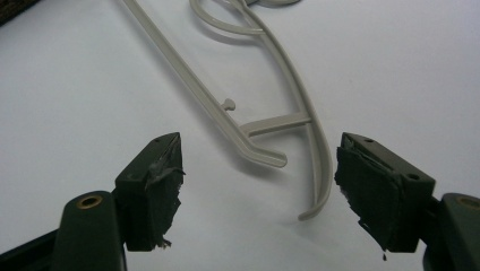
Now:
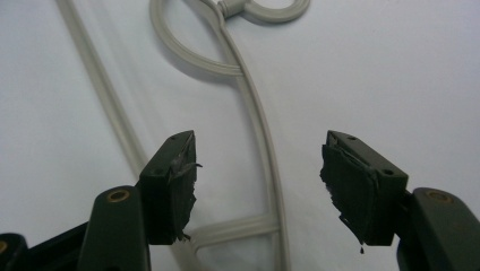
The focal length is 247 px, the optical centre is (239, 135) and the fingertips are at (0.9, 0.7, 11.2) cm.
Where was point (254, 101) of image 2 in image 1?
[277, 50]
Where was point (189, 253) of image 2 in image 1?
[242, 140]
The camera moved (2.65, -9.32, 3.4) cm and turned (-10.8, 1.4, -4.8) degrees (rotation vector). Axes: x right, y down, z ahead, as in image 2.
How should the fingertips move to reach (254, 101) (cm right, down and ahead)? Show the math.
In image 1: (277, 50)
Lens distortion: small
Corrected for the turn = (277, 50) rotated by (10.8, -1.4, 4.8) degrees = (284, -2)
Shift in y = -2 - 101 = -103 px
Pixels from centre = -2 - 135 = -137 px
Depth = (focal length * move down - pixels from centre * move ahead) / shift = (247 * (-9.32) - (-137) * 3.4) / (-103) = (-2302.04 - (-465.8)) / (-103) = -1836.24 / (-103) = 17.8 cm
Right of the camera = (x - centre x) * depth / focal length = (254 - 239) * 17.8 / 247 = 1.1 cm
Down from the camera = (y - centre y) * depth / focal length = (101 - 135) * 17.8 / 247 = -2.5 cm
From the fingertips = (right, down, depth) - fingertips = (1.1, -2.5, 17.8) - (0.9, 0.7, 11.2) = (0.2, -3.2, 6.6) cm
Between the fingers? no
